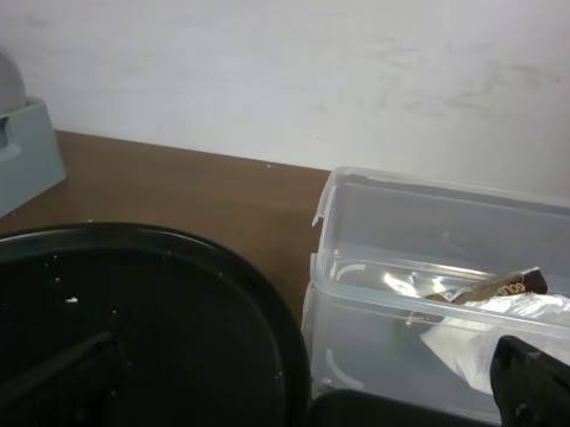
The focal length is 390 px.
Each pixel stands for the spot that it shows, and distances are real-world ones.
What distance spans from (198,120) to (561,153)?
1.855 feet

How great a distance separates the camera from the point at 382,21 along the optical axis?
51.6 cm

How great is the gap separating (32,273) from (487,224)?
0.440 meters

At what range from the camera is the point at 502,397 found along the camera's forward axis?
0.087 meters

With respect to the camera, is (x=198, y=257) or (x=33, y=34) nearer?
(x=198, y=257)

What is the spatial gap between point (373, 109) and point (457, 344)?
0.412m

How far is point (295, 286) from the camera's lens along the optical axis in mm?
382

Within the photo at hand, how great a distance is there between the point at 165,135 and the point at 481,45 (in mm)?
511

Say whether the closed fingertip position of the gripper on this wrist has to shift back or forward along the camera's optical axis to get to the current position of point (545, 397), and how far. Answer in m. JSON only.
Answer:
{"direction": "back", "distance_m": 0.023}

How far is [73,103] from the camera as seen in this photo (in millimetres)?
683

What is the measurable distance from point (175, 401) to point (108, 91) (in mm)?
561

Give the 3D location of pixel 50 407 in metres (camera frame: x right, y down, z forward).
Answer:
(-0.042, 0.035, 0.072)

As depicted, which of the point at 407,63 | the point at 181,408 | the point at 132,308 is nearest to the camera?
the point at 181,408

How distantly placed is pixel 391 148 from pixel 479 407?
415 mm

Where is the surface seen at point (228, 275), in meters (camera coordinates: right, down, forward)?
(-0.053, 0.059, 0.371)

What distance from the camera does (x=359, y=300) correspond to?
21.7cm

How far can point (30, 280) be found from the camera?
1.176 ft

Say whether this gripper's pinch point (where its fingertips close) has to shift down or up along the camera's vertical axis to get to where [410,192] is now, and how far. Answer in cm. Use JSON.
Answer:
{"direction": "up", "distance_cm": 5.5}

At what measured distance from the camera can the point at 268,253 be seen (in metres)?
0.427

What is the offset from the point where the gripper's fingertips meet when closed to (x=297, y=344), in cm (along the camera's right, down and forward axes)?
(0.5, 6.5, 19.8)

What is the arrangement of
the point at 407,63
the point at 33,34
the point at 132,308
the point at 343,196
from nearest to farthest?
1. the point at 132,308
2. the point at 343,196
3. the point at 407,63
4. the point at 33,34

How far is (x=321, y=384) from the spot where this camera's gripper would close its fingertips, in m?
0.198

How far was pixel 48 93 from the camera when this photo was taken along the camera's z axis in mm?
683

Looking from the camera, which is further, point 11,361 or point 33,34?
point 33,34

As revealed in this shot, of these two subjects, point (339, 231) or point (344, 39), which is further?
point (344, 39)

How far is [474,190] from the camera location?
366 millimetres

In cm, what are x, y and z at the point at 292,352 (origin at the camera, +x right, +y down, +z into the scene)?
(0.6, 10.6, 29.2)
